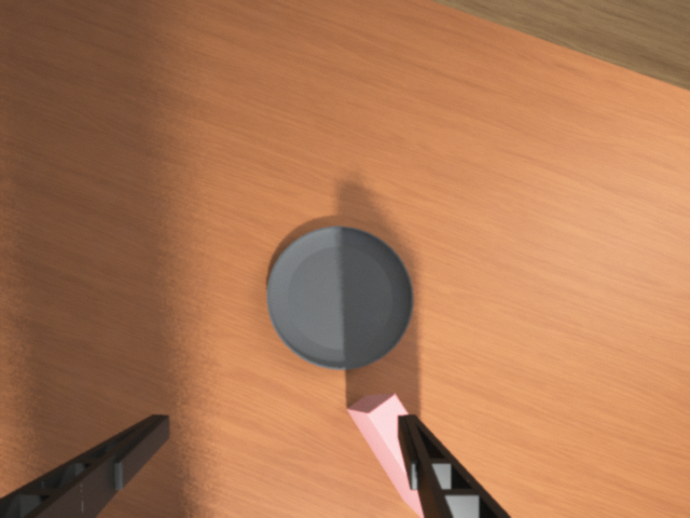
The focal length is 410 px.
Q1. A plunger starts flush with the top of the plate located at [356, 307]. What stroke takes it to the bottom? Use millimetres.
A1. Around 8 mm

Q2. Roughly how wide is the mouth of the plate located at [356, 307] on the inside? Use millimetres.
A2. Around 144 mm

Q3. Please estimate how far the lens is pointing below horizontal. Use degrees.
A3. Around 70 degrees

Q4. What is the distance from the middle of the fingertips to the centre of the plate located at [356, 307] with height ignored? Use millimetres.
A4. Around 114 mm

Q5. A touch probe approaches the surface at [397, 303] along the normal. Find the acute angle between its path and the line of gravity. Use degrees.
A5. Around 15 degrees

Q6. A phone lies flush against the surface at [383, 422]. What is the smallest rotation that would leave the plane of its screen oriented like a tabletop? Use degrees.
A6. Around 1 degree

